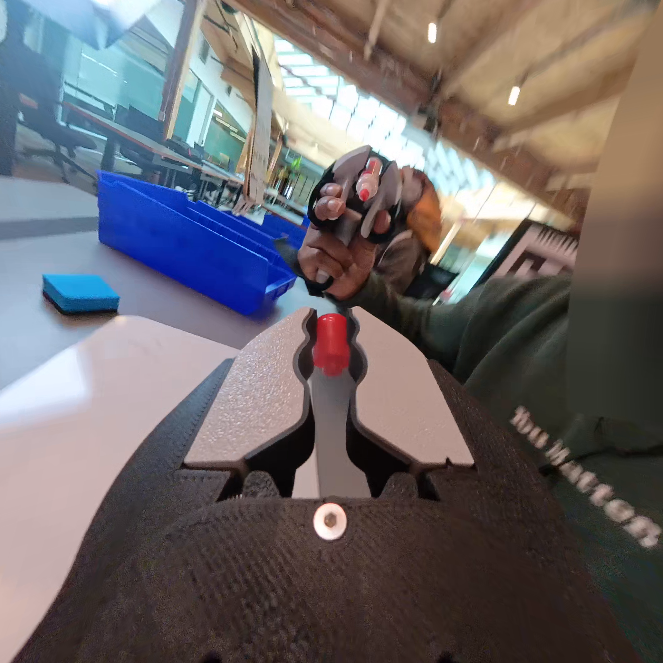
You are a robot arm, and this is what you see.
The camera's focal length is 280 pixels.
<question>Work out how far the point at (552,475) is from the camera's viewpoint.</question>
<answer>The point at (552,475) sits about 24.5 centimetres away.</answer>
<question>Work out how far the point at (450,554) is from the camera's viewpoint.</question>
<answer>The point at (450,554) sits about 4.6 centimetres away.</answer>
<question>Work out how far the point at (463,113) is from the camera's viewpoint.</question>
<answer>The point at (463,113) sits about 431.7 centimetres away.</answer>
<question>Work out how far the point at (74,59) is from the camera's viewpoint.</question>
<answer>The point at (74,59) sits about 423.7 centimetres away.</answer>
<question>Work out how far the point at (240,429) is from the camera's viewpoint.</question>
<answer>The point at (240,429) sits about 7.1 centimetres away.</answer>
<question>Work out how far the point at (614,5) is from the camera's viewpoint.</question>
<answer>The point at (614,5) sits about 228.8 centimetres away.</answer>
